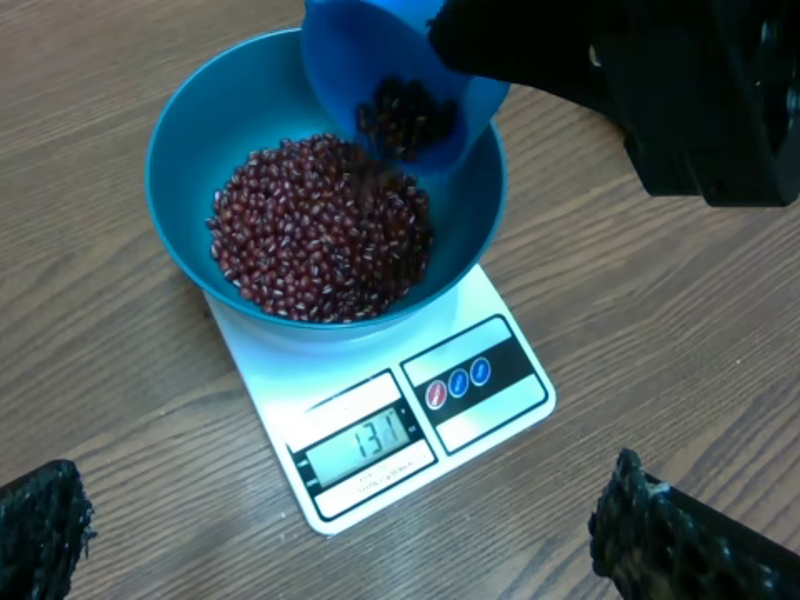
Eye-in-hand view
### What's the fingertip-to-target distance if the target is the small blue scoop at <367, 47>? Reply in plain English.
Looks like 19.1 cm.

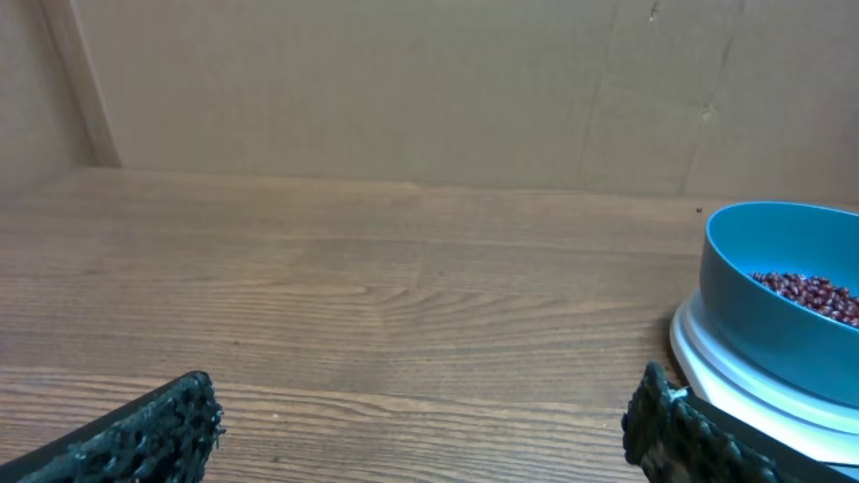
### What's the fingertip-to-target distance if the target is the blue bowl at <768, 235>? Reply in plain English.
Looks like 37.0 cm.

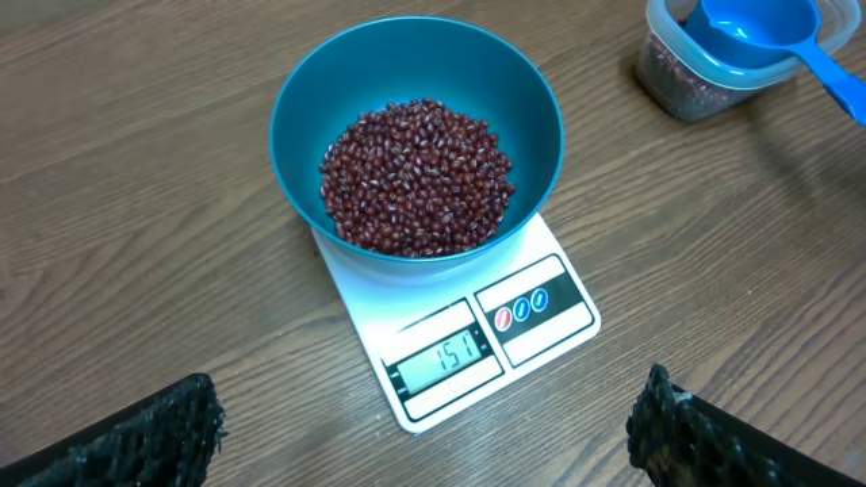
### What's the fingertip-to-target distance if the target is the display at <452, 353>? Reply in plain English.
Looks like 19.4 cm.

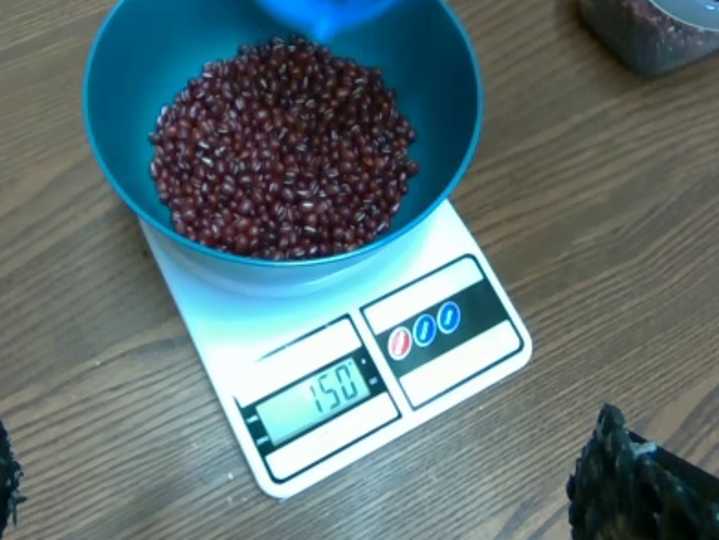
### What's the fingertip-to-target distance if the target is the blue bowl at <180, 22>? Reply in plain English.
Looks like 25.0 cm.

